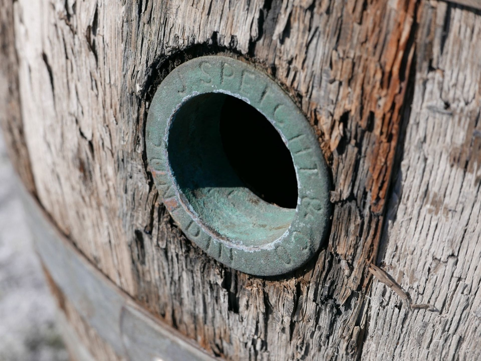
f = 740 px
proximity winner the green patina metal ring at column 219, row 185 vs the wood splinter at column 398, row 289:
The wood splinter.
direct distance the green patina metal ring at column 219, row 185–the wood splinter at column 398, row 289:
7.7 centimeters.
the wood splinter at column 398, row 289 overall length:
2.6 centimeters.
